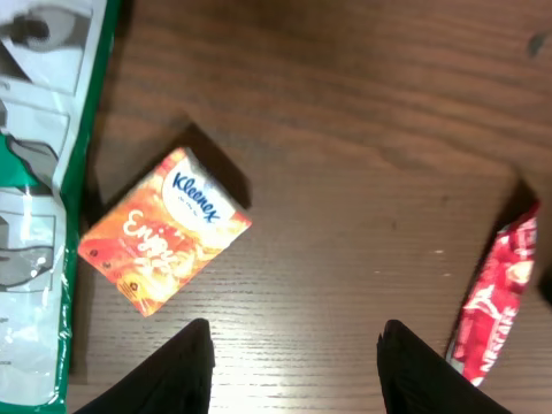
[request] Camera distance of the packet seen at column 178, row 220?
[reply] That's 0.180 metres.
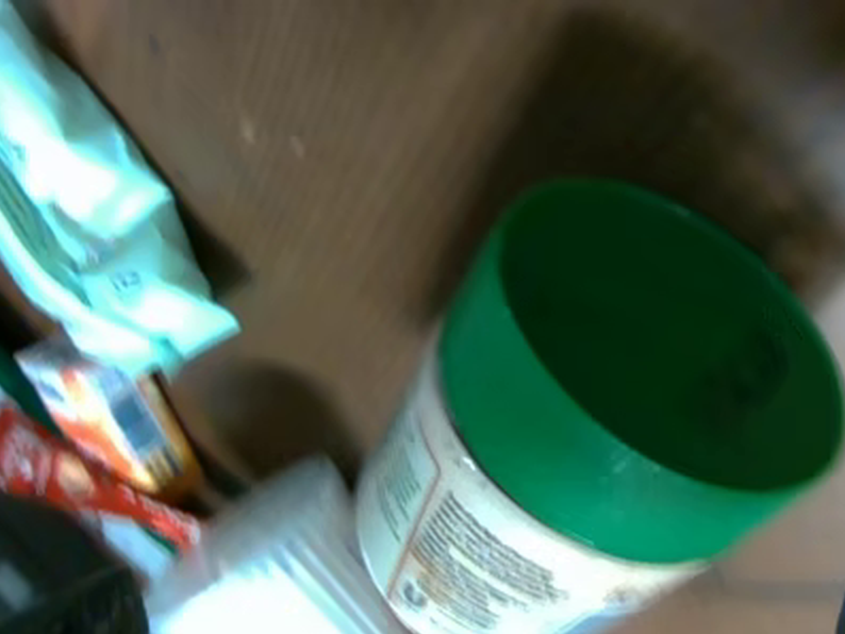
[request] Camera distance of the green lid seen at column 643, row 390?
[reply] That's 0.096 metres.
